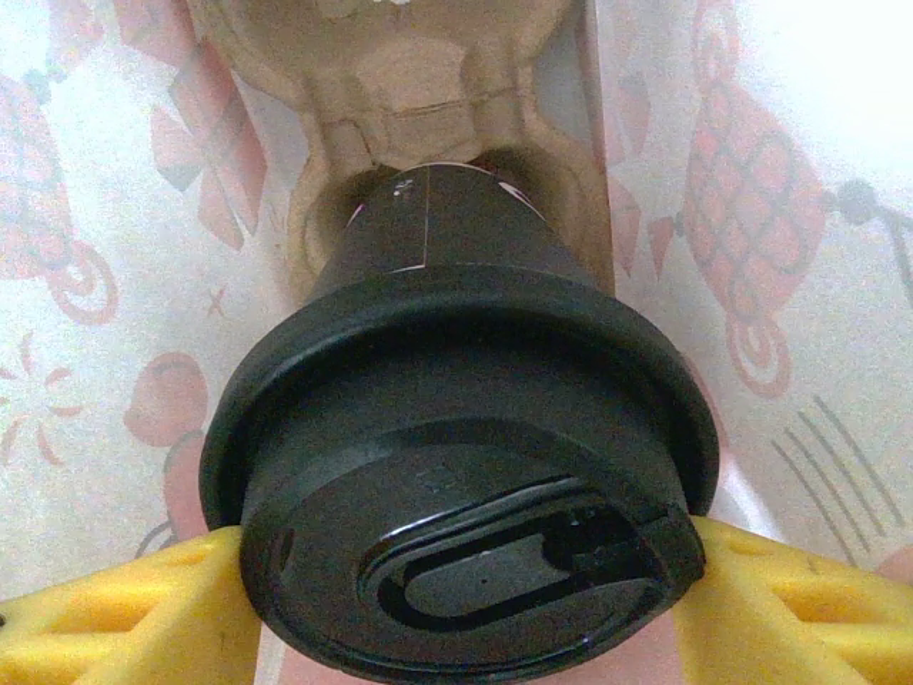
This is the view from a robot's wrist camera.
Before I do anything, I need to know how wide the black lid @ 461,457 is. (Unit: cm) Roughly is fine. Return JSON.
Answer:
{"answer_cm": 8}
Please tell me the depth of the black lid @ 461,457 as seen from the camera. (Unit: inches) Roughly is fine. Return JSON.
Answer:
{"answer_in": 3}
